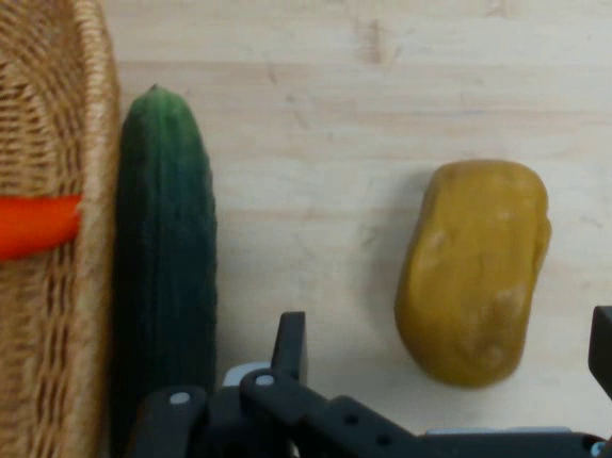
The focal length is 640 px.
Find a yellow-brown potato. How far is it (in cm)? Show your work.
Location: (474, 272)
Edges: (444, 382), (499, 160)
Size in pixels = √((499 - 444)² + (382 - 160)²) = 229 px
Real size ≈ 8.2 cm
Distance = focal length · real size / size in pixels = 640 · 8.2 / 229 = 22.9 cm
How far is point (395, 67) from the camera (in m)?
0.282
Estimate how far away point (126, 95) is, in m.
0.273
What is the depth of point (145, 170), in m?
0.237
